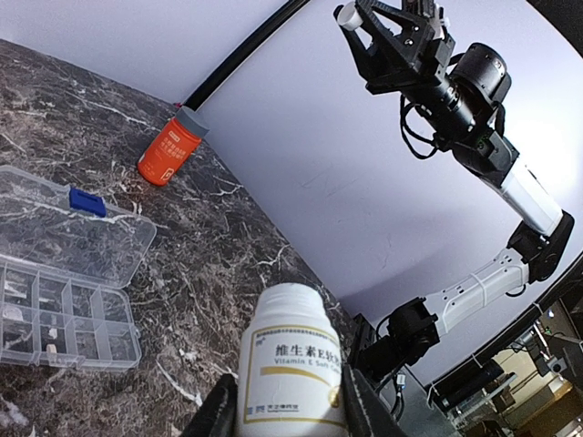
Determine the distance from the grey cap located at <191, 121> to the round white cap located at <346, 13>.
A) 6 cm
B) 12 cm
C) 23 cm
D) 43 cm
C) 23 cm
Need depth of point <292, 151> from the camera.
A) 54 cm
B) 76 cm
B) 76 cm
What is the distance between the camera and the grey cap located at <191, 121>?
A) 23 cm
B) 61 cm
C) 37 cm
C) 37 cm
